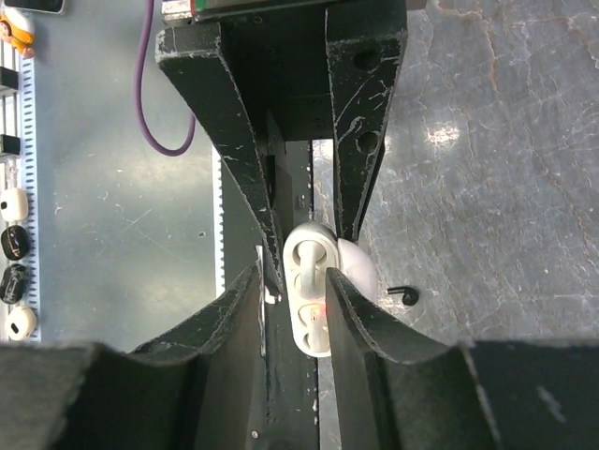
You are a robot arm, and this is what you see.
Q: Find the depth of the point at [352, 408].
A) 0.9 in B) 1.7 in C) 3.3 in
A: C) 3.3 in
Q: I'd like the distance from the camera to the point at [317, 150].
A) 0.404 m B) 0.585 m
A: A) 0.404 m
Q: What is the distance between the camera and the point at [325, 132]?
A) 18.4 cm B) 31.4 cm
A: A) 18.4 cm
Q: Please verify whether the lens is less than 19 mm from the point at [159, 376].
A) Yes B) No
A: B) No
